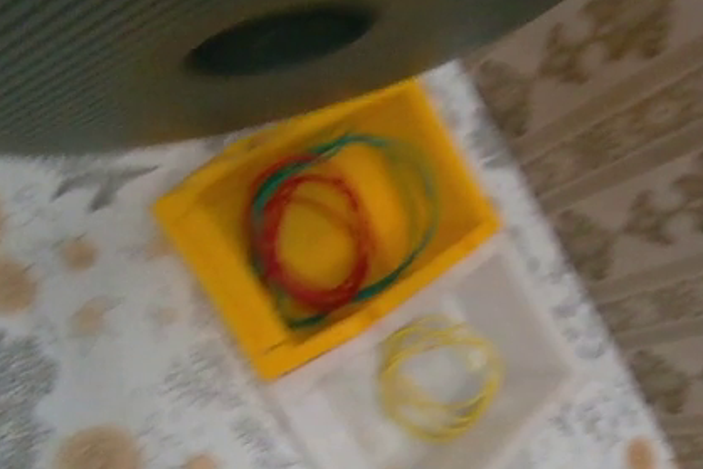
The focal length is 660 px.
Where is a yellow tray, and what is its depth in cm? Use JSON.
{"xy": [200, 214], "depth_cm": 36.3}
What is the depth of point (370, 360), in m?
0.450
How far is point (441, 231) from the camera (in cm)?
45.3
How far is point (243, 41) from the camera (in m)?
0.185
